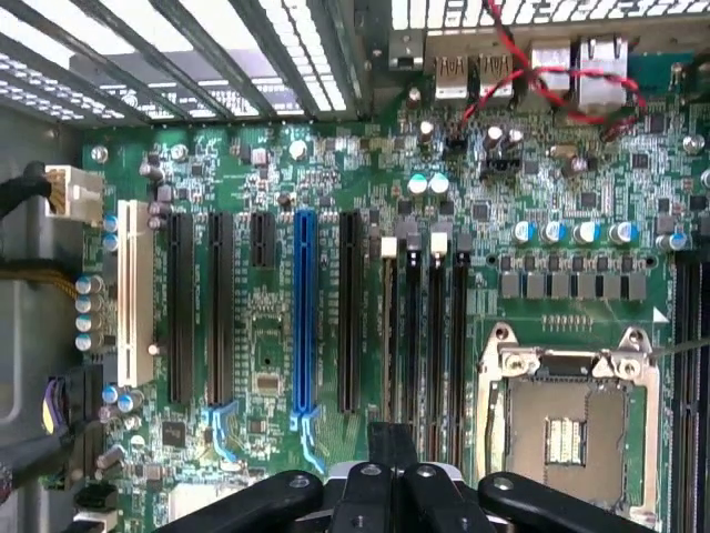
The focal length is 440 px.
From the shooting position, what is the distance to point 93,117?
0.199 metres

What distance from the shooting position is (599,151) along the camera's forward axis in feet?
0.618

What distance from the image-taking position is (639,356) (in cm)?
18.5

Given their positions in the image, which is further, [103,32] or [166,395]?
[166,395]

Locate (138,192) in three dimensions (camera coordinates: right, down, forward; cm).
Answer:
(-10.6, -3.9, 21.3)

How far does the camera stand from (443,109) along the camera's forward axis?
0.195 metres

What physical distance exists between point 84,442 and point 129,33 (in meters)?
0.180

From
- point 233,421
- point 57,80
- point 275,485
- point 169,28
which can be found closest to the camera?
point 275,485

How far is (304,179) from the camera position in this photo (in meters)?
0.204

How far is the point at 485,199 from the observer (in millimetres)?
195

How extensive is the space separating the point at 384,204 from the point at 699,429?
0.165 meters

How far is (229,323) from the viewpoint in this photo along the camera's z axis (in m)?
0.206

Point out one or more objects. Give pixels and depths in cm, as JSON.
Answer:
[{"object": "motherboard", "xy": [267, 333], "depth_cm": 20.8}]

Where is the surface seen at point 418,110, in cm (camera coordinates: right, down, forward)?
(2.9, -7.3, 19.7)

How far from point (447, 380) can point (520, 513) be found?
0.112 m

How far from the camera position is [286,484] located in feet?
0.297

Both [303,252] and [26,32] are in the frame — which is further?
[303,252]

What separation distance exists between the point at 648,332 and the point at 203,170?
0.215 metres
